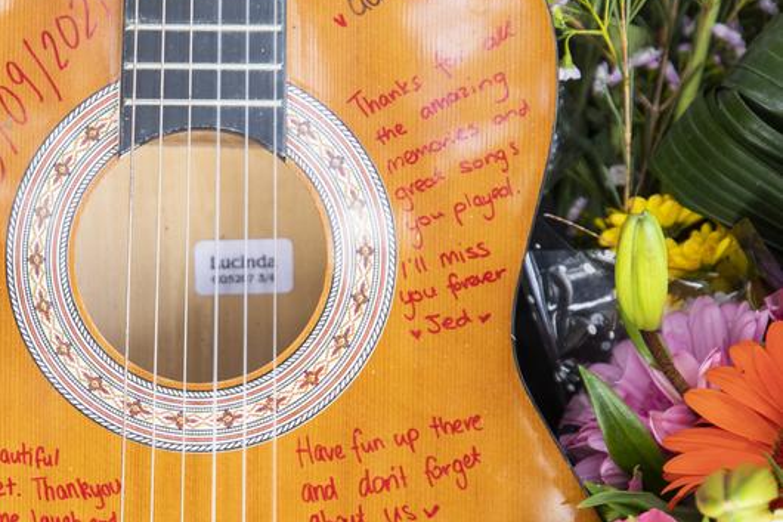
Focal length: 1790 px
depth at the guitar soundhole seen at (197,246): 70.4 centimetres
